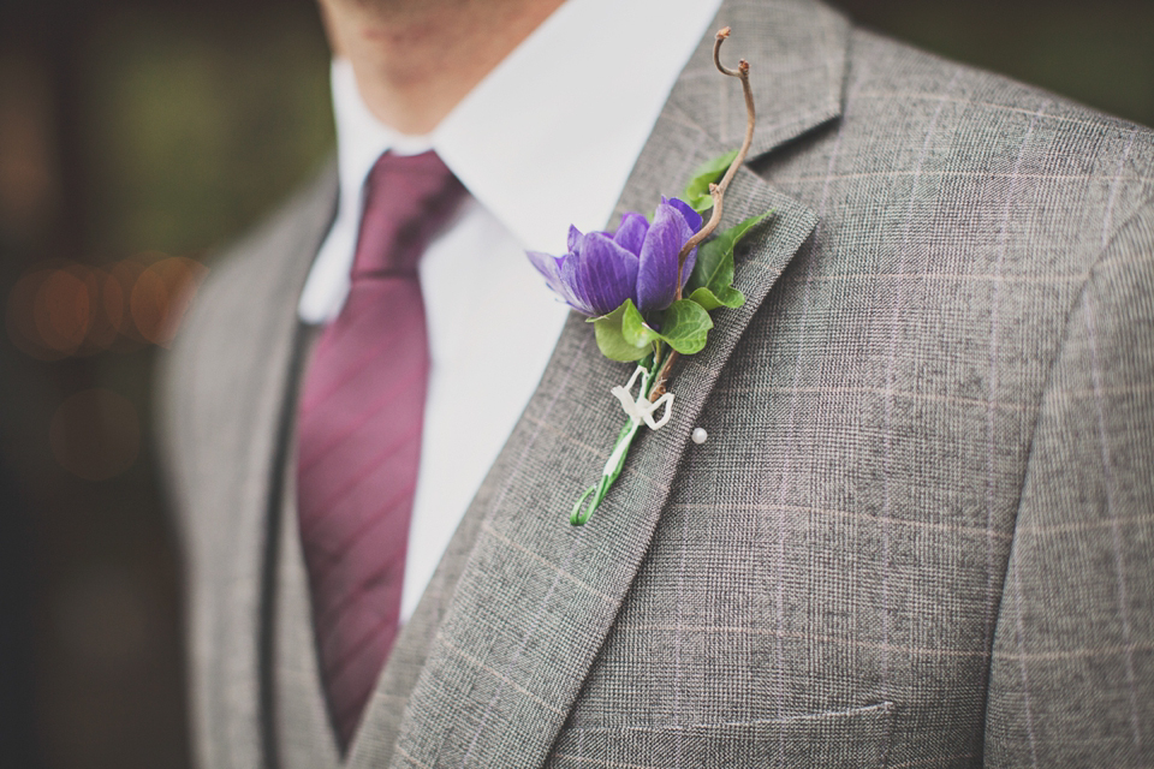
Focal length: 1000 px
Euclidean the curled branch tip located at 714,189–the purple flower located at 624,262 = 35 mm.
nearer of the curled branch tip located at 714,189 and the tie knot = The curled branch tip.
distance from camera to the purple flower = 300 mm.
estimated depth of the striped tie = 399 mm.
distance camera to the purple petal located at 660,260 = 297 mm.
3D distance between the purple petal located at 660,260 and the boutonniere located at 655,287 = 9 mm.
